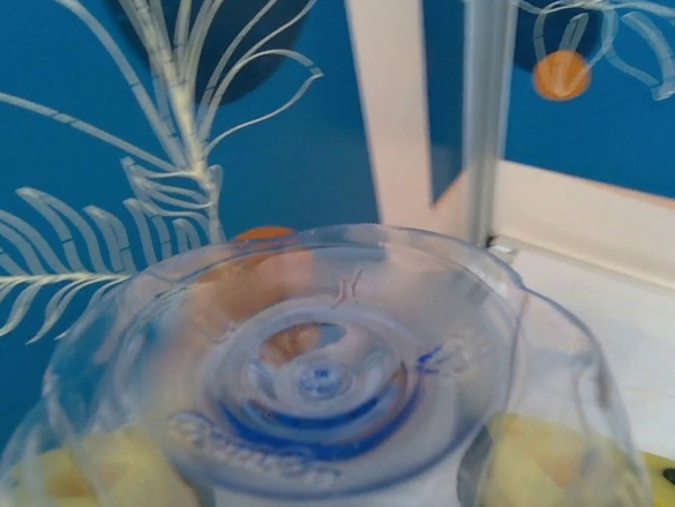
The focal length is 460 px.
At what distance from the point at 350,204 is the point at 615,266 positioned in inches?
17.22

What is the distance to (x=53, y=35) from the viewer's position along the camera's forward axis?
205mm

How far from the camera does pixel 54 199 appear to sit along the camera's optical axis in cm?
22.8

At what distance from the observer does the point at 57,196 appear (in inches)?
9.00

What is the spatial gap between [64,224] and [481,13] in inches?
19.35

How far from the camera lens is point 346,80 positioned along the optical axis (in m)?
0.382

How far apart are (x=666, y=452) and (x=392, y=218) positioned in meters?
0.374

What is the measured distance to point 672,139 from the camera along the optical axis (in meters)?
0.506

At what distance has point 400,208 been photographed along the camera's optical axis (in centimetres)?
53.5

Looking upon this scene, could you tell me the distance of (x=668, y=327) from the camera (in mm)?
566

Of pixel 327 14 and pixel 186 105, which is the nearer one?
pixel 186 105

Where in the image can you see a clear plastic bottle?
[319,367]

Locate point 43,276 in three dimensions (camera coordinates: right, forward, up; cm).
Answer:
(-15.5, 23.5, -1.2)

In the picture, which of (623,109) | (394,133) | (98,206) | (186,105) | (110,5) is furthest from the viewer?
(623,109)

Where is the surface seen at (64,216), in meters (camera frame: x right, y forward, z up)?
(-0.143, 0.234, 0.019)

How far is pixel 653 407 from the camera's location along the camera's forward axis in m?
0.502

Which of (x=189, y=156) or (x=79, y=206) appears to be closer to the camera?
(x=79, y=206)

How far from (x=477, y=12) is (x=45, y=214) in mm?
492
